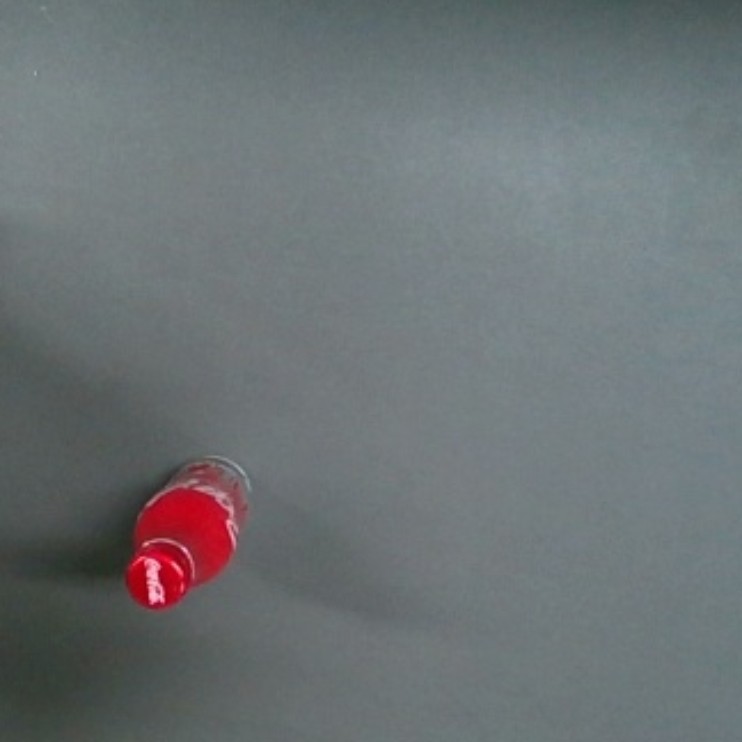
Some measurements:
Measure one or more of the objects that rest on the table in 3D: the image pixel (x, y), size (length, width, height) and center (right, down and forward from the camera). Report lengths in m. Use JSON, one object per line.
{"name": "red soda bottle", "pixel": [188, 530], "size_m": [0.044, 0.043, 0.191], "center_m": [-0.090, 0.074, 0.463]}

